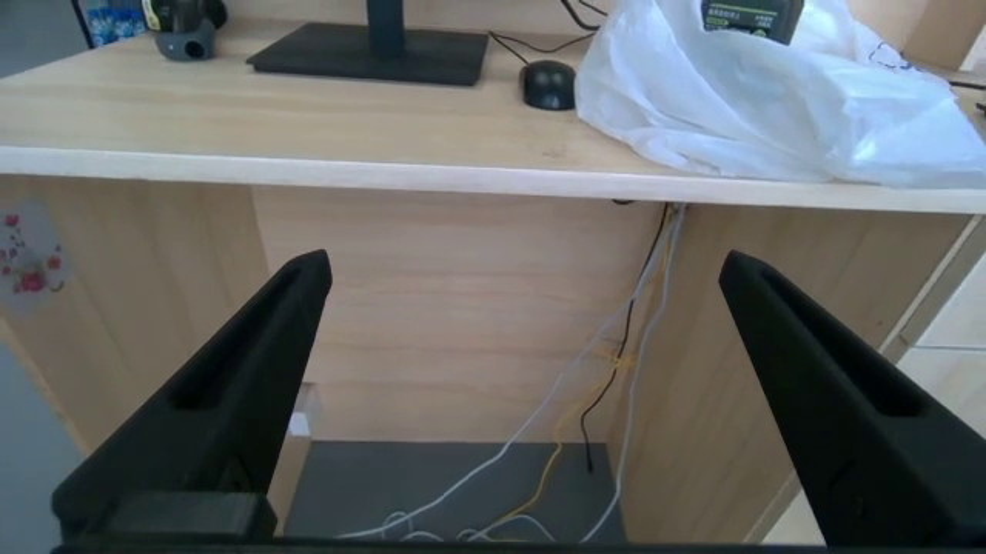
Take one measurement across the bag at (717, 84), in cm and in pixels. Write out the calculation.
Actual size ≈ 24.0 cm
Endpoints: (578, 76), (953, 98)
Apparent size = √((953 - 578)² + (98 - 76)²) = 376 px
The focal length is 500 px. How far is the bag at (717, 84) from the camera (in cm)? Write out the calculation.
Distance = focal length × actual size / apparent size = 500 × 24.0 / 376 = 31.9 cm
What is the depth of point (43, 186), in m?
0.44
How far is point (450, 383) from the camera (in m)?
1.11
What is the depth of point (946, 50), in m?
0.67
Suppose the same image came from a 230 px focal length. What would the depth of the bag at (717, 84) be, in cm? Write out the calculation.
Distance = focal length × actual size / apparent size = 230 × 24.0 / 376 = 14.7 cm
